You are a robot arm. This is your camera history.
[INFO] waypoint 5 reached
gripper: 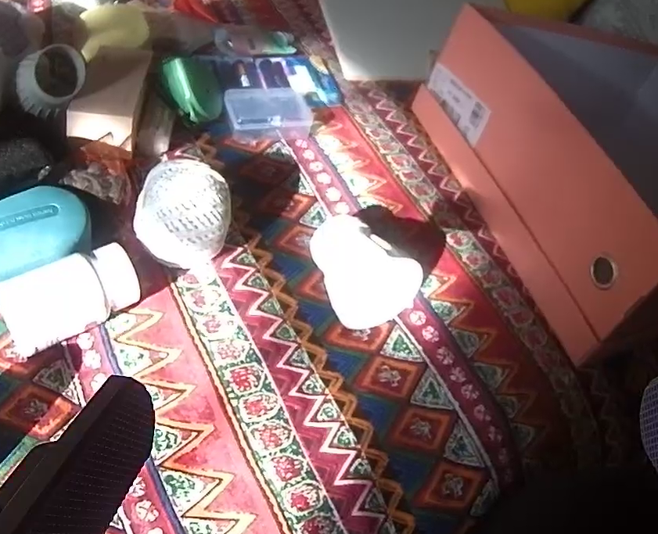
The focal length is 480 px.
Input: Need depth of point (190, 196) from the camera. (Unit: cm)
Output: The depth of point (190, 196) is 29.8 centimeters.
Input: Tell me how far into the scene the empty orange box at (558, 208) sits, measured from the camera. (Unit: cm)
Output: Seen from the camera, the empty orange box at (558, 208) lies at a depth of 34.9 centimeters.
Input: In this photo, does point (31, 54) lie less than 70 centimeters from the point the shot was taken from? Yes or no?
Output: yes
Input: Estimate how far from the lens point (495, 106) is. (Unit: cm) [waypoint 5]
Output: The depth of point (495, 106) is 38.9 centimeters.
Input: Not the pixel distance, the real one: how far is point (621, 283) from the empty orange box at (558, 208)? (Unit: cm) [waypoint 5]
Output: The distance of point (621, 283) from the empty orange box at (558, 208) is about 7.8 centimeters.
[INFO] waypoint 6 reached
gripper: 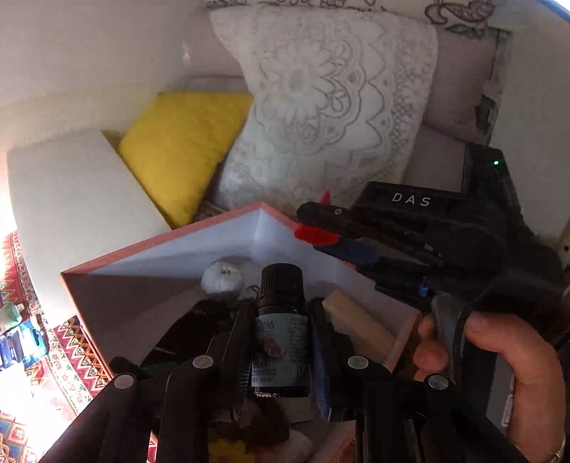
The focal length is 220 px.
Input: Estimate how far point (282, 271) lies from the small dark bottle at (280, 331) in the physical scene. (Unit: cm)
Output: The estimated distance from point (282, 271) to the small dark bottle at (280, 331) is 3.5 centimeters.
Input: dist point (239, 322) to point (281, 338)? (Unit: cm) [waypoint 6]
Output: Straight-line distance, point (239, 322) to point (281, 338): 2.0 centimeters.
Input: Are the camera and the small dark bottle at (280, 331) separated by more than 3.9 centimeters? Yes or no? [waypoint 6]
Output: yes
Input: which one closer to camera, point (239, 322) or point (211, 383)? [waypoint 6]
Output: Checking point (239, 322) against point (211, 383), the one with less depth is point (211, 383).
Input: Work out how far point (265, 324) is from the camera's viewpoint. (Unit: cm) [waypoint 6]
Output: From where the picture was taken, point (265, 324) is about 9.6 centimeters away.
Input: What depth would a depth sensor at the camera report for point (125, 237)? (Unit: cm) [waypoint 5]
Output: Looking through the camera, point (125, 237) is about 32.0 centimeters away.
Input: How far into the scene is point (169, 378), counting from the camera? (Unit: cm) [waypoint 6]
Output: Seen from the camera, point (169, 378) lies at a depth of 6.1 centimeters.
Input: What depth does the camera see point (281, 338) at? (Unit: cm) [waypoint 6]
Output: Measured from the camera, point (281, 338) is 9.1 centimeters away.
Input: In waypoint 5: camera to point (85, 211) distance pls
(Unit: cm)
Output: From where the picture was taken, point (85, 211) is about 29.0 centimeters away.
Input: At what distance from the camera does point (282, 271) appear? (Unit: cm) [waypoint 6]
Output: The distance between the lens and point (282, 271) is 12.0 centimeters.
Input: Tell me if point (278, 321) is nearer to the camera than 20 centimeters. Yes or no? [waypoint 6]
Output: yes
